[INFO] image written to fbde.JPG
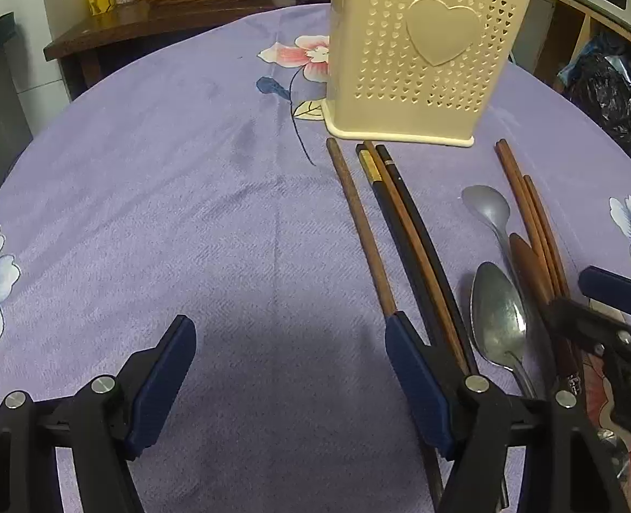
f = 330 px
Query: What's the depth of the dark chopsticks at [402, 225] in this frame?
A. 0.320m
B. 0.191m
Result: B
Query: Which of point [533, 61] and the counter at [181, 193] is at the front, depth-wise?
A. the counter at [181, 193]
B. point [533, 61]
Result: A
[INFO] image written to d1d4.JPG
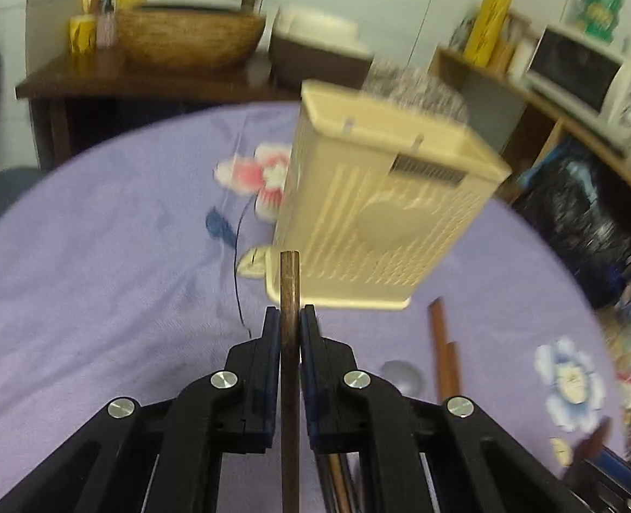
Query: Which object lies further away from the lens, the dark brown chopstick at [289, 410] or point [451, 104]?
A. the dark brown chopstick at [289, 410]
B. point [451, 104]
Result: B
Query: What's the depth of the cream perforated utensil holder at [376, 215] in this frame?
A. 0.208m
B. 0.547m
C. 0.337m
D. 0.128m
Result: A
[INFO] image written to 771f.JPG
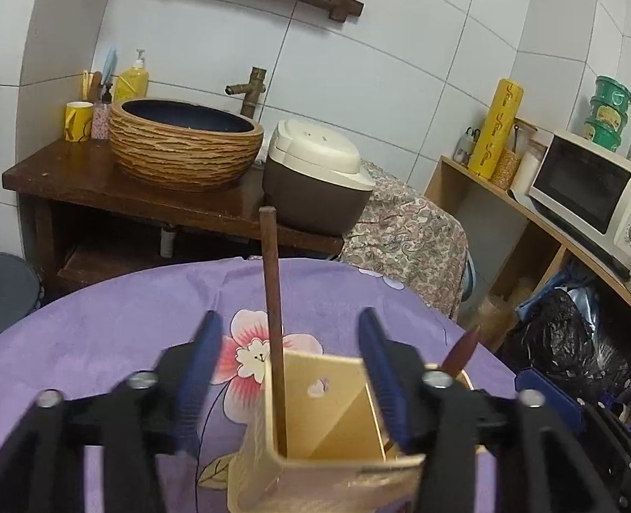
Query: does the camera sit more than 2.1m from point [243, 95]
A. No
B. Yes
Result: A
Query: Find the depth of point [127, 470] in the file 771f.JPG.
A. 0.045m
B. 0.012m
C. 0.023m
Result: A
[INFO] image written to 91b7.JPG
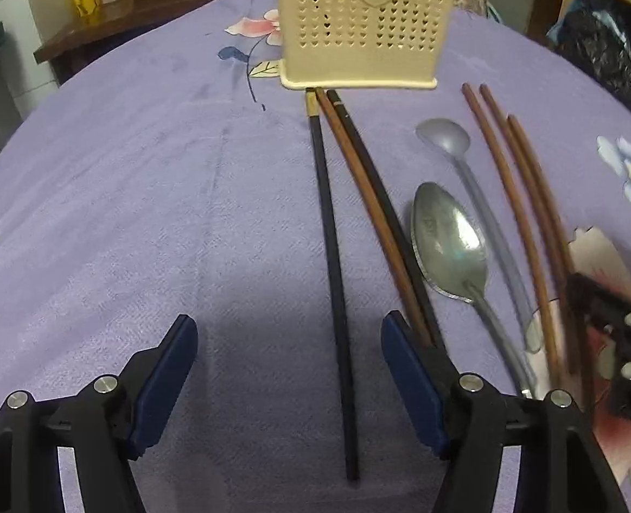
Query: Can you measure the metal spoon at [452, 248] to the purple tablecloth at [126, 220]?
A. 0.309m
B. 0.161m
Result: B
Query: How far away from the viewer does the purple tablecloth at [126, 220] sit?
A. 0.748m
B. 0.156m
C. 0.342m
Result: B
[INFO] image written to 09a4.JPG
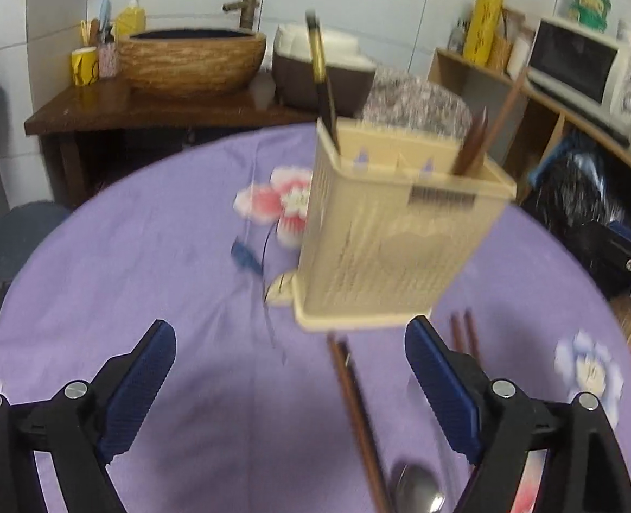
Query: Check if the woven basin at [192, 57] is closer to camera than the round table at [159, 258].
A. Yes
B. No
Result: B
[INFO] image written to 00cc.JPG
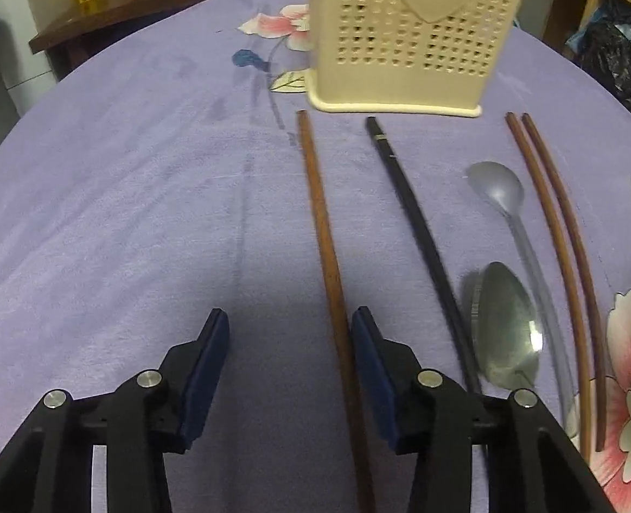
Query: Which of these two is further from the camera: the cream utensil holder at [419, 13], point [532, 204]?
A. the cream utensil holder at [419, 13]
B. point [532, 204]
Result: B
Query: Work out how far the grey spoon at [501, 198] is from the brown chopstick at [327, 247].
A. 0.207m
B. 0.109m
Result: B
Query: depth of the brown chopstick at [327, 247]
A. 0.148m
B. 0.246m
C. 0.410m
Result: A
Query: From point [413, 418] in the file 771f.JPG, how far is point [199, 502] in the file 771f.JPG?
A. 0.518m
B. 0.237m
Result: B
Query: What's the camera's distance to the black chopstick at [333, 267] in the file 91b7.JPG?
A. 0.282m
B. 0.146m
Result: B
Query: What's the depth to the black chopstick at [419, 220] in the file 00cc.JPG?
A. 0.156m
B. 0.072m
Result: A
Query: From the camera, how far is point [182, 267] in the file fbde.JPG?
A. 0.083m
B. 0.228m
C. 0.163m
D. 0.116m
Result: C
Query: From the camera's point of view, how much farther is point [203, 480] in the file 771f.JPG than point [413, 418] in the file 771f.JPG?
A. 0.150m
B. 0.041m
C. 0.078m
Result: A
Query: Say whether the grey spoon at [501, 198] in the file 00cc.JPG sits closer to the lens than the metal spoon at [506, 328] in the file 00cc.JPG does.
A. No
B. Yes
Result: A
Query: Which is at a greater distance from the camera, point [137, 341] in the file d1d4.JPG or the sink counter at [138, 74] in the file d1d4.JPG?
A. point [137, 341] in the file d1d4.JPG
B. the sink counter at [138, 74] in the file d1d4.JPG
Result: B
